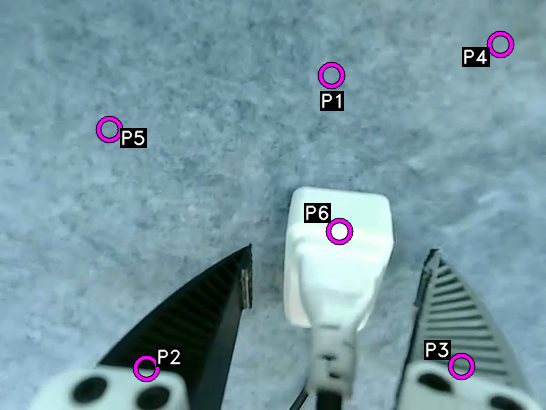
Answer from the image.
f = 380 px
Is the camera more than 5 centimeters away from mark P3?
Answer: yes
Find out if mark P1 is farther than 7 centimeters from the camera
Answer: yes
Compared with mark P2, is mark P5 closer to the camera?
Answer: no
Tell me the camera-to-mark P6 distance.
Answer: 10.6 centimeters
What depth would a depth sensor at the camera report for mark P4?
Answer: 9.1 centimeters
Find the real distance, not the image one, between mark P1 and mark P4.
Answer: 4.0 centimeters
